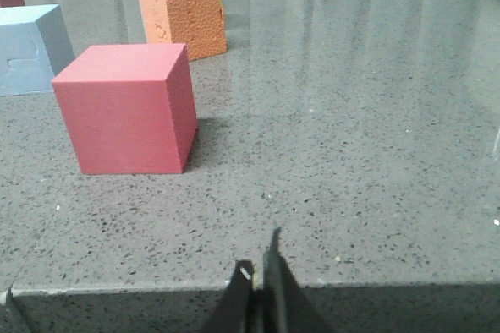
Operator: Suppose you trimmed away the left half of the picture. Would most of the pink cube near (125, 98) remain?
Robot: No
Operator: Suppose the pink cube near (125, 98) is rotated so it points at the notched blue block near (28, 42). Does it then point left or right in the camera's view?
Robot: Left
